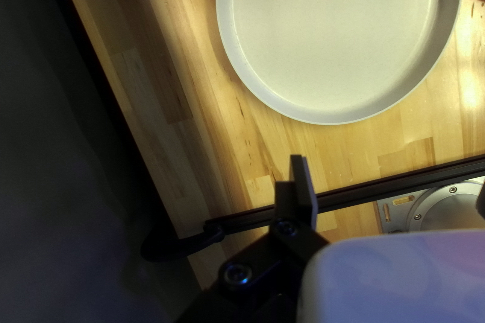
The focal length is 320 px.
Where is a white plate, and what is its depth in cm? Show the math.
Position in the image: (331, 57)
Edges: (230, 62), (435, 62)
Size in the image = 435 - 230 = 205 px
Actual size ≈ 22.5 cm
Depth = focal length * actual size / size in the image = 320 * 22.5 / 205 = 35.1 cm
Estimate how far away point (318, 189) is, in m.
0.43
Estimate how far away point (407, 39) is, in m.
0.35
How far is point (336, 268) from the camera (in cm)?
7.2
